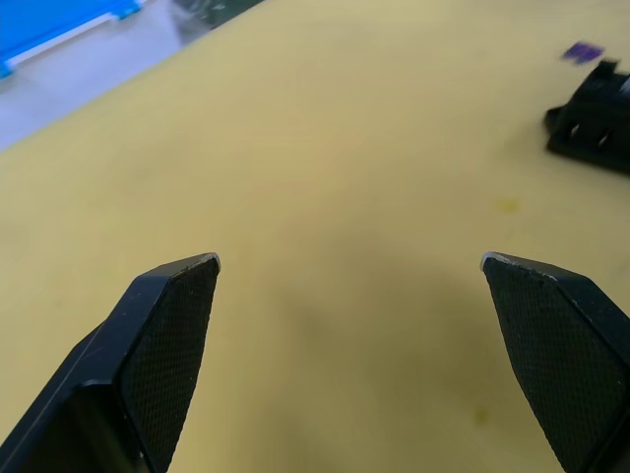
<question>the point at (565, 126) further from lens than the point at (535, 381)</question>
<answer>yep</answer>
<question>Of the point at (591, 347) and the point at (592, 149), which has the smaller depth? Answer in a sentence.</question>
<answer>The nearer one is the point at (591, 347).</answer>
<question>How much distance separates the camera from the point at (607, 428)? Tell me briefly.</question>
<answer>Roughly 6.0 cm from the viewpoint.</answer>
